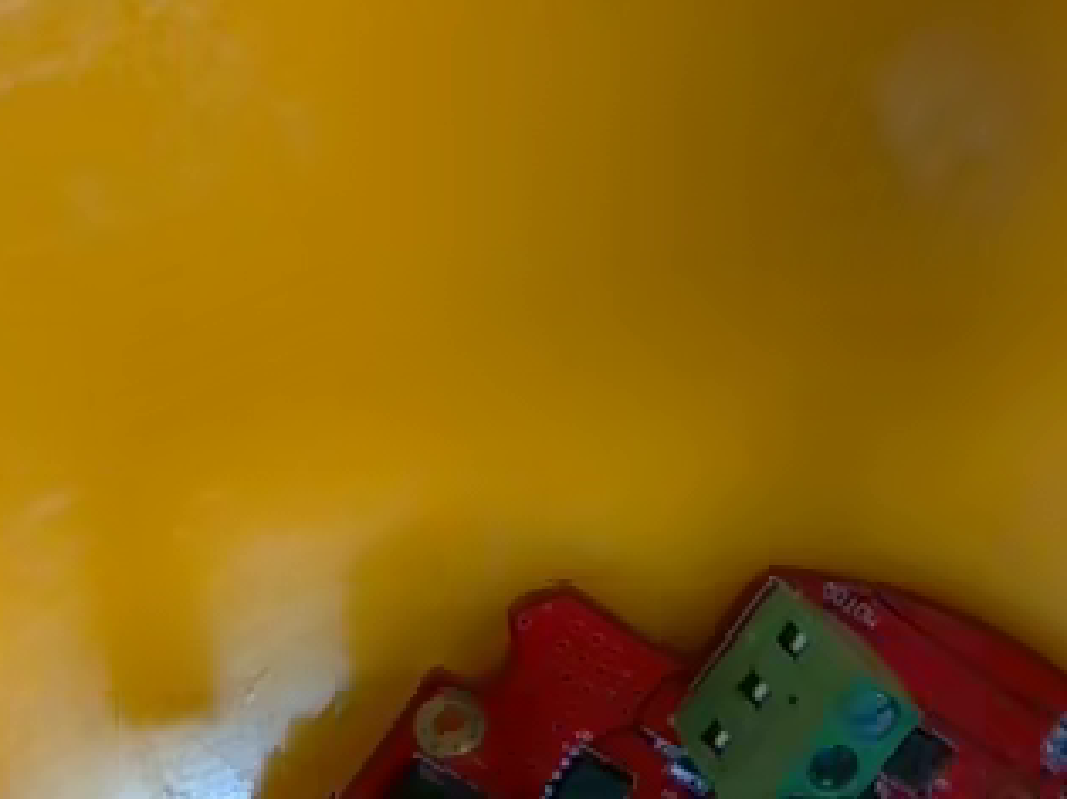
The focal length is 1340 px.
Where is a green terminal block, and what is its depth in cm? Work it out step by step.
Location: (787, 699)
Endpoints: (712, 664), (869, 783)
Span in pixels = √((869 - 712)² + (783 - 664)²) = 197 px
Real span ≈ 1.5 cm
Distance from the camera = focal length · real span / span in pixels = 1340 · 1.5 / 197 = 10.2 cm
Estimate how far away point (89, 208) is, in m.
0.101
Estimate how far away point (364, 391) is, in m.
0.107
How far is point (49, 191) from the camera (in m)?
0.100
